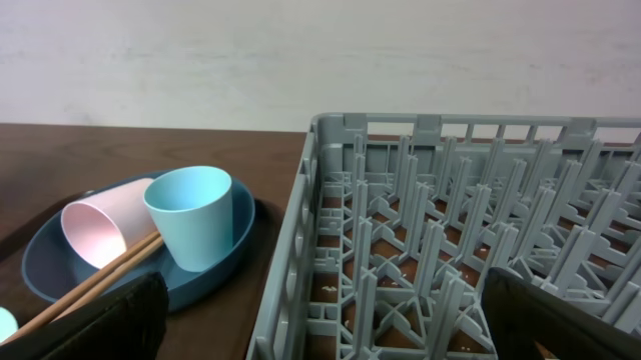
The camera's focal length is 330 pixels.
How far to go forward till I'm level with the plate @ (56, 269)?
Approximately 6.2 inches.
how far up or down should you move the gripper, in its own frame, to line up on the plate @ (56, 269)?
Down 5.0 inches.
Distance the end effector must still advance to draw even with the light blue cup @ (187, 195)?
Approximately 8.2 inches.
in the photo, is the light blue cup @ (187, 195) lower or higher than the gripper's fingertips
Higher.
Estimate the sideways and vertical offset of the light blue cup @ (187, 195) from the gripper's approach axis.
Left 5.0 inches and down 3.0 inches.
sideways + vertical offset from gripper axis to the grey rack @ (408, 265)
Right 3.5 inches and down 5.5 inches.
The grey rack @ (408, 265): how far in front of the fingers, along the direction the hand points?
Approximately 7.3 inches.
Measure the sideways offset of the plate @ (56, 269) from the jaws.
Left 9.4 inches.
